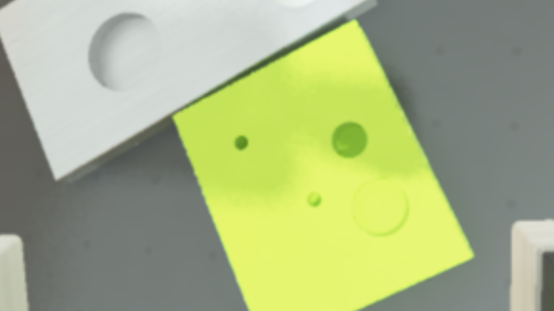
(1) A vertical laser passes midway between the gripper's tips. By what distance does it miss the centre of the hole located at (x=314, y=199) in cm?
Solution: 3 cm.
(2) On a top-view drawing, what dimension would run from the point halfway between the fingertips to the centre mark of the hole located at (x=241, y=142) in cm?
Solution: 7 cm.
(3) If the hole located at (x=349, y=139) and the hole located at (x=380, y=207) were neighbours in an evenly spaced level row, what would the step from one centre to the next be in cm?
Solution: 3 cm.
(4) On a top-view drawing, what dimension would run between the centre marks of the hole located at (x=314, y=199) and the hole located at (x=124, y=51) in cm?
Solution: 11 cm.
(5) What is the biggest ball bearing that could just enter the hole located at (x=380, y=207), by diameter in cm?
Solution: 2 cm.
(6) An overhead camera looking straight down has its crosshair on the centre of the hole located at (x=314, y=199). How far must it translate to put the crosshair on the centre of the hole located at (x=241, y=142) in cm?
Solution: 4 cm.
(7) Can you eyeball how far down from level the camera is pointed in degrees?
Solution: 71°.
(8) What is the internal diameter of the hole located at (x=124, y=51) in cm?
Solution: 4 cm.
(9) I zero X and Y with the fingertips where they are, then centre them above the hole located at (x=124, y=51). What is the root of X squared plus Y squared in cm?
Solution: 14 cm.
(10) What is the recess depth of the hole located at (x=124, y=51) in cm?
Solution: 1 cm.
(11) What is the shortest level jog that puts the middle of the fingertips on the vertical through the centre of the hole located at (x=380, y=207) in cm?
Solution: 2 cm.
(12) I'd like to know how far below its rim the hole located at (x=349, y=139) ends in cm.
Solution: 1 cm.
